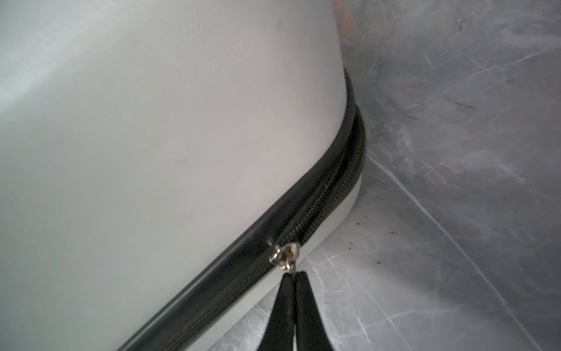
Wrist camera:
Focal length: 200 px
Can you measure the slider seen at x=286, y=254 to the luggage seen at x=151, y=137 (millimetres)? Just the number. 65
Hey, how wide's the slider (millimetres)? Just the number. 11
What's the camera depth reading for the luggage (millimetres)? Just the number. 47
